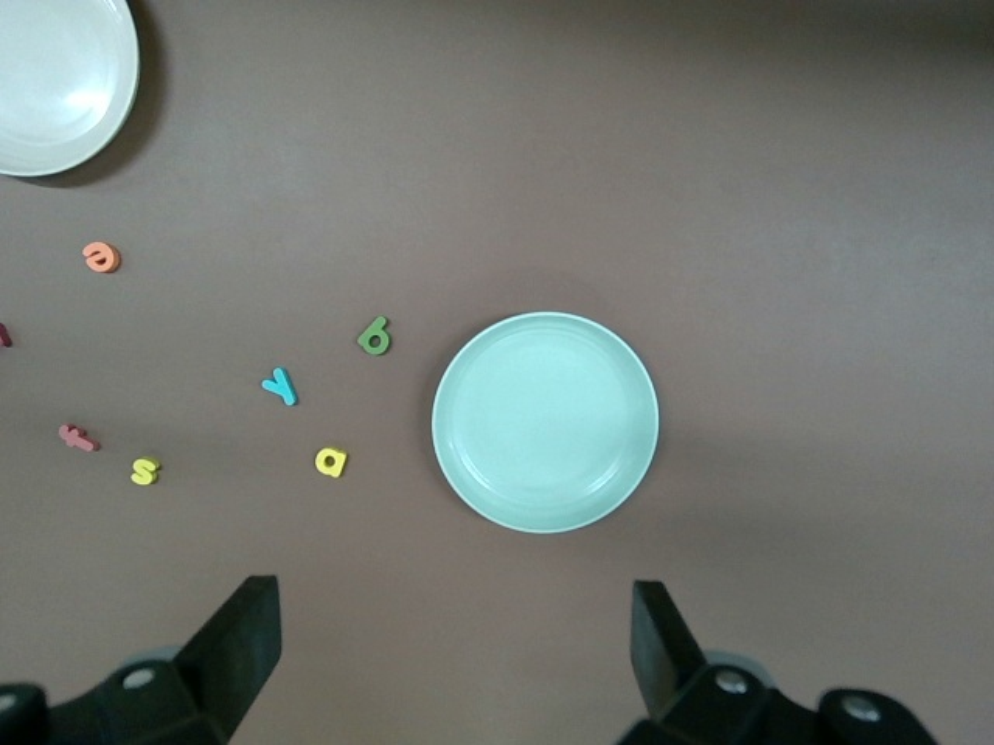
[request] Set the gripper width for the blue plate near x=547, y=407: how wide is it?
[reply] 7.8 inches.
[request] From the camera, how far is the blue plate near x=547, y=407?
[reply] 21.5 inches.
